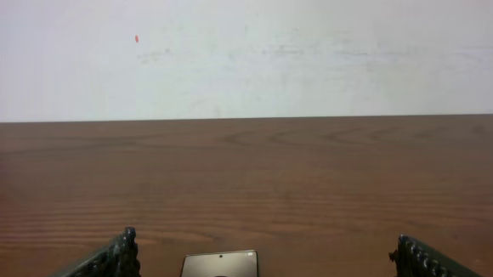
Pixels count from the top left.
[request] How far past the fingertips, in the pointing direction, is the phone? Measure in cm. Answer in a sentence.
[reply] Measured along the approach axis, the fingertips are short of the phone by 12.1 cm.
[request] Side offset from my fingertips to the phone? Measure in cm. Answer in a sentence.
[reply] Compared with the fingertips, the phone sits off to the side by 5.3 cm left.
